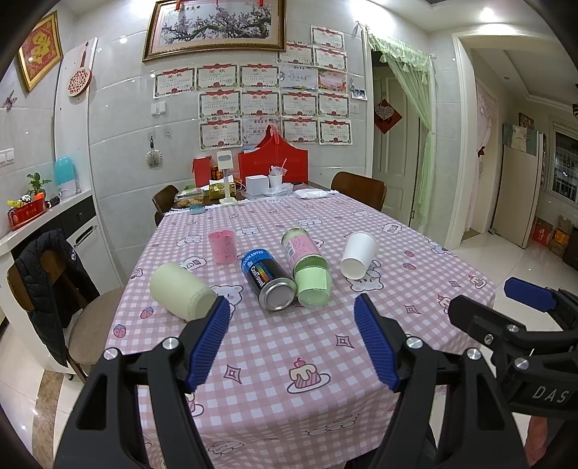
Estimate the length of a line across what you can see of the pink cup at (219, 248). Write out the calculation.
Real size ≈ 5.5 cm
Edges: (211, 250), (235, 245)
Size in pixels = √((235 − 211)² + (250 − 245)²) = 25 px
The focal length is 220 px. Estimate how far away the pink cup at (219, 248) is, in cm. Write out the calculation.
Depth = focal length × real size ÷ size in pixels = 220 × 5.5 ÷ 25 = 48.4 cm
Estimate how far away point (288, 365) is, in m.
0.258
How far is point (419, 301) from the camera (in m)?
0.353
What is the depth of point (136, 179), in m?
1.168
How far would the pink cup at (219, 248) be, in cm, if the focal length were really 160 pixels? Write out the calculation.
Depth = focal length × real size ÷ size in pixels = 160 × 5.5 ÷ 25 = 35.2 cm
